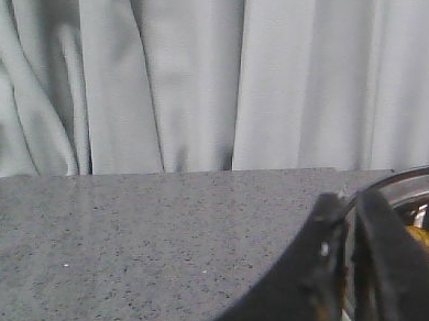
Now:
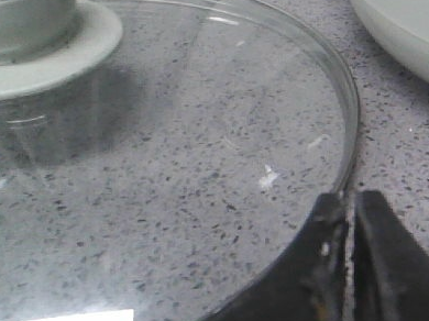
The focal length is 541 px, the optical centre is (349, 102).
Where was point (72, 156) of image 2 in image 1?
out of view
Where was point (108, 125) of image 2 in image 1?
out of view
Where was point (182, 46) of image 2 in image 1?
out of view
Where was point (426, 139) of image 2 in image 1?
out of view
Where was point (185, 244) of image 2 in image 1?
out of view
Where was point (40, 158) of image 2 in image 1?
out of view
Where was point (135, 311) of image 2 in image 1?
out of view
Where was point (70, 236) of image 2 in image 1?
out of view
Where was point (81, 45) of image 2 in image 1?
out of view
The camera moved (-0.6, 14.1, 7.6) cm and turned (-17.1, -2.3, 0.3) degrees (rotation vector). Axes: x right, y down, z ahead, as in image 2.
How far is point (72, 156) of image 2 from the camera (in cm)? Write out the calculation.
In image 1: out of view, so can't triangulate
Depth by eye ~ 20.1 cm
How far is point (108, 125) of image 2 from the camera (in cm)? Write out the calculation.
In image 1: out of view, so can't triangulate
Depth by eye ~ 21.7 cm
